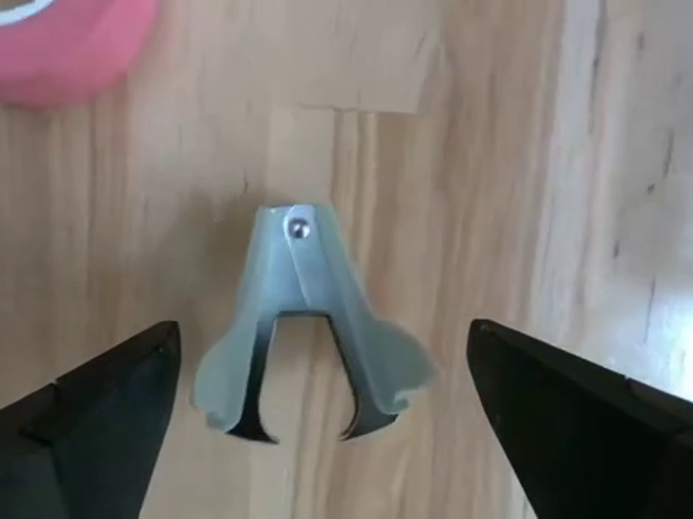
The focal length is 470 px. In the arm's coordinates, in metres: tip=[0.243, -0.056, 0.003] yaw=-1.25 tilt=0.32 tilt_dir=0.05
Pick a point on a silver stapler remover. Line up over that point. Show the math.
Silver stapler remover: at (300, 281)
Going straight down, the gripper lands at: (332, 337)
Offset right in the image ≈ -0.007 m
Offset up in the image ≈ 0.013 m
Image right, in the arm's axes = (cos(yaw), sin(yaw)) = (cos(-1.25), sin(-1.25)) = (0.315, -0.949)
Image up, in the arm's axes = (-sin(yaw), cos(yaw)) = (0.949, 0.315)
Move = offset right · image right + offset up · image up = -0.007 · (0.315, -0.949) + 0.013 · (0.949, 0.315) = (0.010, 0.011) m
Target = tip + move = (0.243, -0.056) + (0.010, 0.011) = (0.253, -0.045) m
Distance to move = √(0.010² + 0.011²) = 0.015 m
Lined up to begin with (within 0.02 m)? 0.015 < 0.02, so yes
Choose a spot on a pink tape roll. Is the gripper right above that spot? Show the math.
Pink tape roll: at (38, 54)
Going straight down, the gripper lands at: (332, 337)
Offset right in the image ≈ -0.060 m
Offset up in the image ≈ 0.059 m
Image right, in the arm's axes = (cos(yaw), sin(yaw)) = (cos(-1.25), sin(-1.25)) = (0.315, -0.949)
Image up, in the arm's axes = (-sin(yaw), cos(yaw)) = (0.949, 0.315)
Move = offset right · image right + offset up · image up = -0.060 · (0.315, -0.949) + 0.059 · (0.949, 0.315) = (0.037, 0.076) m
Target = tip + move = (0.243, -0.056) + (0.037, 0.076) = (0.280, 0.020) m
Distance to move = √(0.037² + 0.076²) = 0.085 m
Lined up (within 0.02 m)? 0.085 ≥ 0.02, so no
